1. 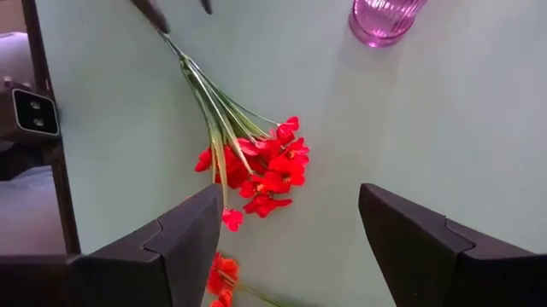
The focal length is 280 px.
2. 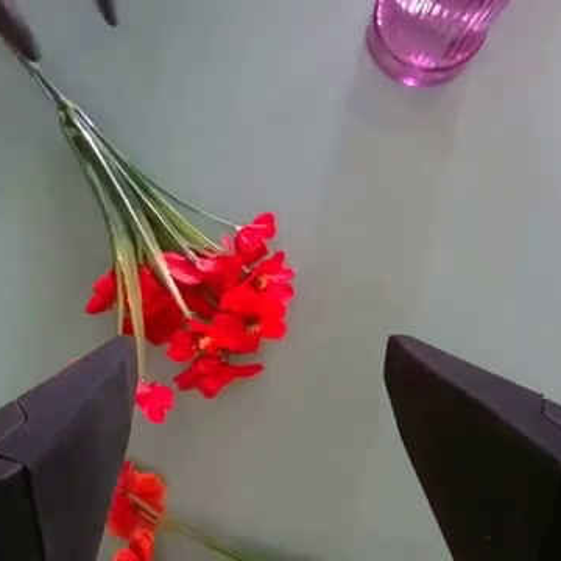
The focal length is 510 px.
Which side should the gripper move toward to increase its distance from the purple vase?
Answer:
Left.
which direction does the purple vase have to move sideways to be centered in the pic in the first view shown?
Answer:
Left.
